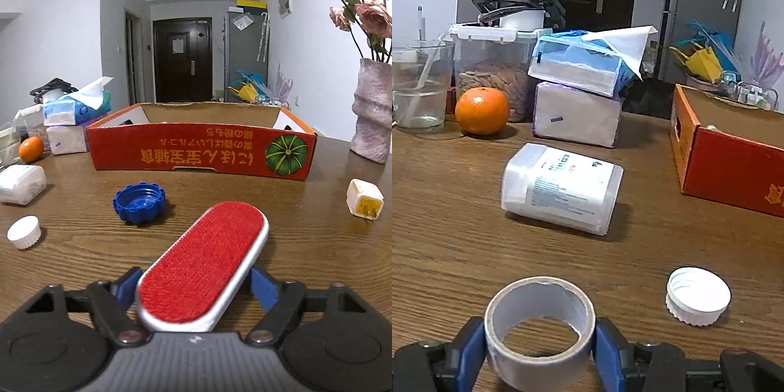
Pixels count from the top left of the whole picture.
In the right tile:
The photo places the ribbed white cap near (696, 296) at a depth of 22.6 cm.
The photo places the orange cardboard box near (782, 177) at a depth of 33.5 cm.
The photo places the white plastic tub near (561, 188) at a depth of 28.2 cm.
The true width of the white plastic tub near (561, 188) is 8.4 cm.
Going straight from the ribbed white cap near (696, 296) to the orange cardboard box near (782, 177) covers 20.0 cm.
